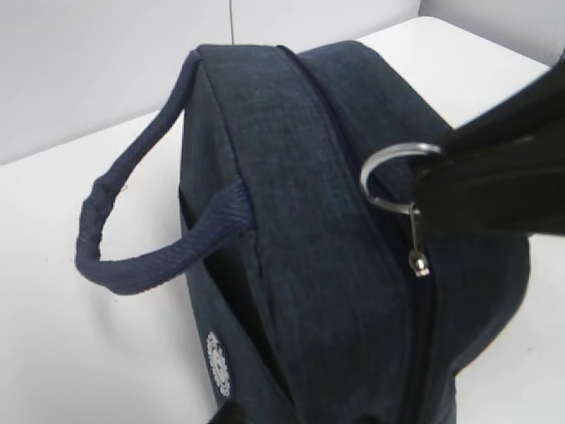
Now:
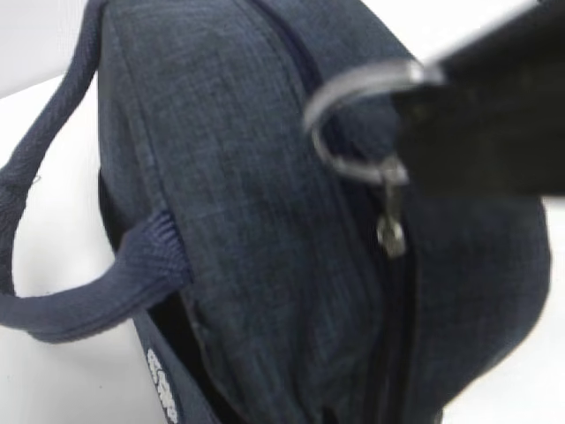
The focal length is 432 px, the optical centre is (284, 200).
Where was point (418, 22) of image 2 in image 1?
[434, 81]
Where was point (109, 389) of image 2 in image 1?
[151, 372]
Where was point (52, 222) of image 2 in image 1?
[111, 230]
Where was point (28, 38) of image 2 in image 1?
[102, 80]
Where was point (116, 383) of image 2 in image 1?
[158, 368]
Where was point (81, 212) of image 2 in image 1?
[136, 224]
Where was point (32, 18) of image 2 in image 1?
[107, 64]
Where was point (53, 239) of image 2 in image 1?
[111, 245]
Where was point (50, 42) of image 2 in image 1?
[119, 85]
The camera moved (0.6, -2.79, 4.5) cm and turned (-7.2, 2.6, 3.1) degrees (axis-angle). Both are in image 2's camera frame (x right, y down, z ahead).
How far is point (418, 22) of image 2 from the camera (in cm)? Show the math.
In image 1: (434, 81)
Lens distortion: small
Without the rotation = (434, 81) rotated by (7.2, -2.6, -3.1) degrees = (410, 15)
Parallax in x = 410 − 418 = -8 px, too small to triangulate
Depth ≈ 43.7 cm
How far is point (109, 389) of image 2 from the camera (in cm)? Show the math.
In image 1: (151, 372)
Lens distortion: small
Without the rotation = (151, 372) rotated by (7.2, -2.6, -3.1) degrees = (143, 321)
Parallax in y = 321 − 389 = -68 px
Pixels from centre = 321 − 200 = 121 px
Depth = (focal length × move down − pixels from centre × move ahead) / parallax = (432 × (-2.79) − 121 × 4.5) / (-68) = (-1205.28 − 544.5) / (-68) = -1749.78 / (-68) = 25.7 cm
